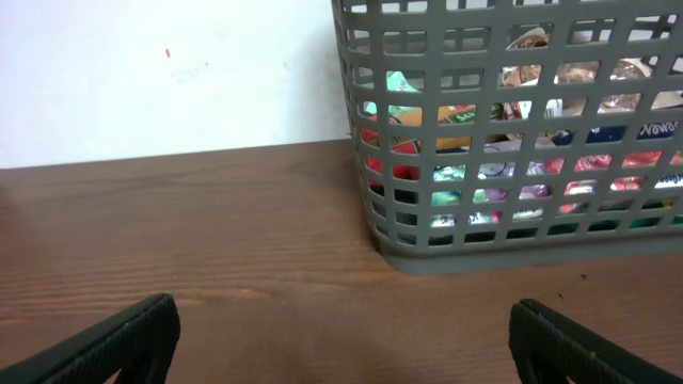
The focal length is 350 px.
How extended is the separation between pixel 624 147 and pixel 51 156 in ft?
2.607

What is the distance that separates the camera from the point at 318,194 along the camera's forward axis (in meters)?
0.469

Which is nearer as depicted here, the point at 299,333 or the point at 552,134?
the point at 552,134

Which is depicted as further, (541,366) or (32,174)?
(32,174)

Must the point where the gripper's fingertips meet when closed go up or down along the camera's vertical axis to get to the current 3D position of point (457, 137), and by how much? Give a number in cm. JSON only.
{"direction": "up", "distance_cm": 7.1}

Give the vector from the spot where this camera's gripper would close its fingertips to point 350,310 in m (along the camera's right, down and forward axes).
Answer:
(0.007, 0.070, 0.207)

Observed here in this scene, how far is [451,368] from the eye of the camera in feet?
0.827

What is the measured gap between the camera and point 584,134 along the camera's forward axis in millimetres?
238

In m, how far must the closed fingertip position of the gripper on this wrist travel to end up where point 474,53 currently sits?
0.172

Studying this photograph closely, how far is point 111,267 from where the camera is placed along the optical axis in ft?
1.200

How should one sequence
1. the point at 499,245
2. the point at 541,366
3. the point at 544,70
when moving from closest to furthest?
the point at 541,366 < the point at 544,70 < the point at 499,245

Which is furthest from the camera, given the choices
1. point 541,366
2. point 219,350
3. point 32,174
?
point 32,174

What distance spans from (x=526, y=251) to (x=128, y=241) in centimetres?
42.8

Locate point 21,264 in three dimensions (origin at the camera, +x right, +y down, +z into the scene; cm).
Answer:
(-35.3, 7.9, 37.7)

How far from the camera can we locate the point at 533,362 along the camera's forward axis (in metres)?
0.084

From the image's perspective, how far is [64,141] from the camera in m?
0.587

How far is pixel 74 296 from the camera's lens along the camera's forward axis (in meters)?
0.332

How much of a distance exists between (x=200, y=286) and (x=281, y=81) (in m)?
0.361

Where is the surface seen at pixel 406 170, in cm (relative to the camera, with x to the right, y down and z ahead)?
(4.7, -1.7, 25.9)

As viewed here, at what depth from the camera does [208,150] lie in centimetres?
61.5

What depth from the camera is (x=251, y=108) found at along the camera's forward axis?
0.586 metres

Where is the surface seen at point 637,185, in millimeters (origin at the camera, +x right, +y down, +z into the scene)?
(241, -6, 280)

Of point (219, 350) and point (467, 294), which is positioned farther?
point (467, 294)

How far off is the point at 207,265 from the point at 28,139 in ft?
1.568

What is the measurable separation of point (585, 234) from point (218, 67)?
535 millimetres

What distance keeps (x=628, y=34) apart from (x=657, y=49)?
0.98 inches

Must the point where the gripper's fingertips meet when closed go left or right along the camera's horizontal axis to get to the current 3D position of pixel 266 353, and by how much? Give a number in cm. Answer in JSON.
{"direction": "left", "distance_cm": 6.0}
